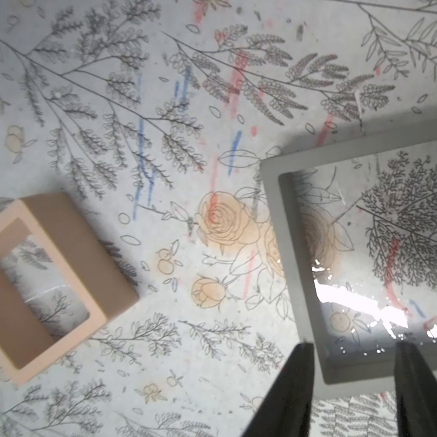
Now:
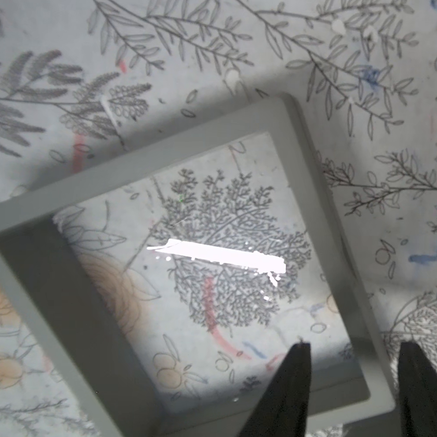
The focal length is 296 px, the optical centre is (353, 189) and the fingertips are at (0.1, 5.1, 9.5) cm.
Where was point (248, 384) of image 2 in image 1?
[404, 338]
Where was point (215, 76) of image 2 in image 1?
out of view
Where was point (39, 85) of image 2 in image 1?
[314, 76]
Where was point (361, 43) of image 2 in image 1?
out of view
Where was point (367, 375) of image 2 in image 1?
out of view
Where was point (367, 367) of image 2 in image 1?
out of view
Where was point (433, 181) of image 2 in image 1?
out of view
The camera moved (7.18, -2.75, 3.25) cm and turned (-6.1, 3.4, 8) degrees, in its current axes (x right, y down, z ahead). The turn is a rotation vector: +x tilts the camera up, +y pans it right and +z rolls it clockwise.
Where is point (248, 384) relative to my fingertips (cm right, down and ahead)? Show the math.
In image 1: (404, 338)
Lens distortion: small
With the camera's turn undone = (404, 338) rotated by (6.1, -3.4, -8) degrees = (401, 292)
Shift in x = 401 − 248 = 153 px
Pixels from centre = 401 − 353 = 48 px
Depth = (focal length × move right − pixels from centre × move ahead) / shift = (296 × 7.18 − 48 × 3.25) / 153 = (2125.28 − 156) / 153 = 1969.28 / 153 = 12.9 cm
Right of the camera ≈ -4.6 cm
Down from the camera ≈ 7.9 cm
From the fingertips = (right, down, depth) − fingertips = (-4.6, 7.9, 12.9) − (0.1, 5.1, 9.5) = (-4.7, 2.8, 3.4) cm
Between the fingers? no
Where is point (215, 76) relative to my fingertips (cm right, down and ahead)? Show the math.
In image 1: out of view, so can't triangulate
Depth by eye ≈ 9.8 cm
Right of the camera ≈ -4.6 cm
Down from the camera ≈ -3.5 cm
From the fingertips = (right, down, depth) − fingertips = (-4.6, -3.5, 9.8) − (0.1, 5.1, 9.5) = (-4.7, -8.6, 0.3) cm
Between the fingers? no
